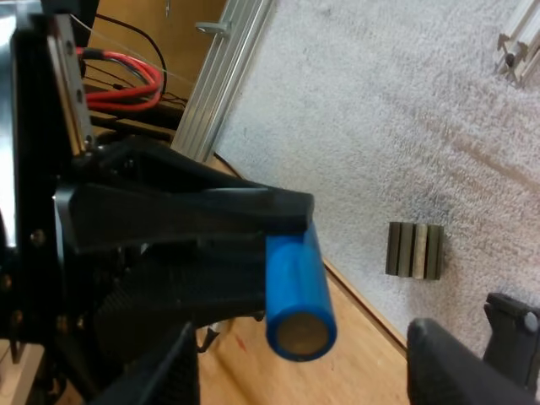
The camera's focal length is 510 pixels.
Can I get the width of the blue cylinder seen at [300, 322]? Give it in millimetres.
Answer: around 17mm
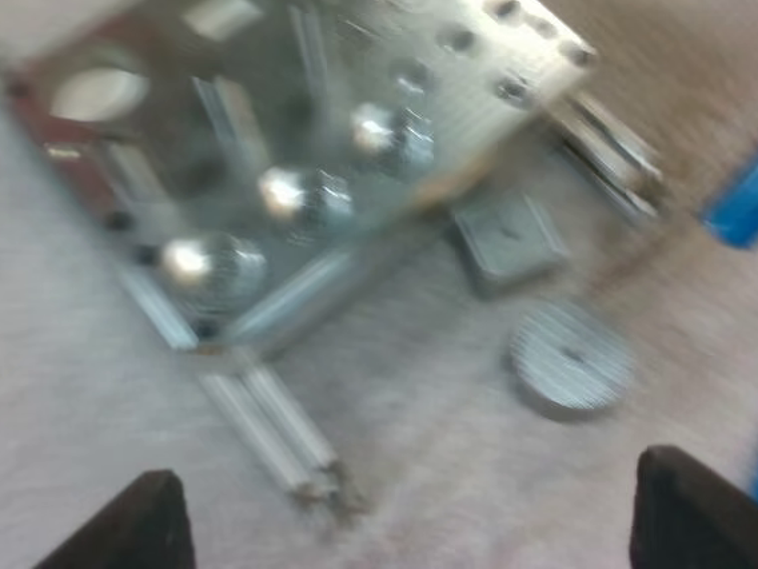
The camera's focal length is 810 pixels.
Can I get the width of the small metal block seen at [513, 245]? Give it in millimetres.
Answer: around 44mm
